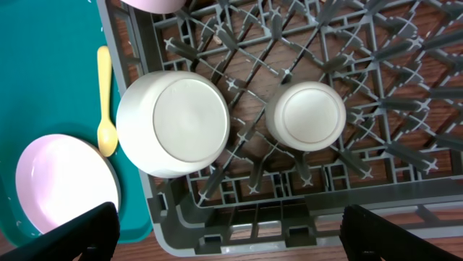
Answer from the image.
For someone behind the camera facing the same way, is the pale pink-white plate located at (66,178) on their left-hand side?
Answer: Yes.
Which thirds line could the teal tray located at (52,40) reach without crossing the centre of the frame: right or left?
Answer: Left.
